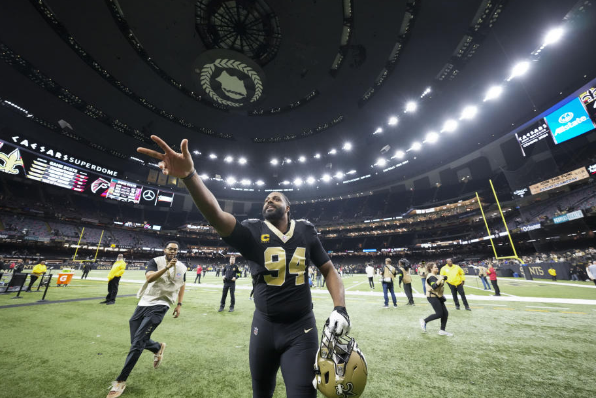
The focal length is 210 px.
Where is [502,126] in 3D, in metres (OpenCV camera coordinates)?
(28.58, -10.18, 29.35)

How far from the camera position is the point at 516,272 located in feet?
79.9

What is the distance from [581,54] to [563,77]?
304cm

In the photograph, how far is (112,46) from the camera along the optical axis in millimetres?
15273

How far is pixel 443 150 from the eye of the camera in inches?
1411

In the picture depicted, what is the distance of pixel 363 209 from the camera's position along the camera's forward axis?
55421mm

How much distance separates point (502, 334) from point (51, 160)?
51122 millimetres

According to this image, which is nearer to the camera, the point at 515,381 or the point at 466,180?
the point at 515,381

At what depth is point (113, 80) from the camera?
18.2 m

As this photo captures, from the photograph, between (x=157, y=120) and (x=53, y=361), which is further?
(x=157, y=120)

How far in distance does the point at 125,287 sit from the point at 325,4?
75.2 feet

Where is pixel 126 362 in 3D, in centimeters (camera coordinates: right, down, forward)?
(-236, 223, 286)

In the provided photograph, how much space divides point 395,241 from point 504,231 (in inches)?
777

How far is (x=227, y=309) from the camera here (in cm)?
850

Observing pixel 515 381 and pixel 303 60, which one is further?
pixel 303 60

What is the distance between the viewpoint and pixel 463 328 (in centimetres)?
583

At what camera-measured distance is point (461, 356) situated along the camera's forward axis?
4087 mm

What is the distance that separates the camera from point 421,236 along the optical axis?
156 ft

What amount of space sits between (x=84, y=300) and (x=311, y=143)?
26030 millimetres

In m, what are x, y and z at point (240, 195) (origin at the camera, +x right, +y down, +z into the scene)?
(-16.40, -1.15, 58.59)

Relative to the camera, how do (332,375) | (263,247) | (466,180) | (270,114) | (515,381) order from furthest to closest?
(466,180) → (270,114) → (515,381) → (263,247) → (332,375)

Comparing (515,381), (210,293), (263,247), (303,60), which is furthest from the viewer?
(303,60)

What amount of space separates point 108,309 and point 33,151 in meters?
40.4
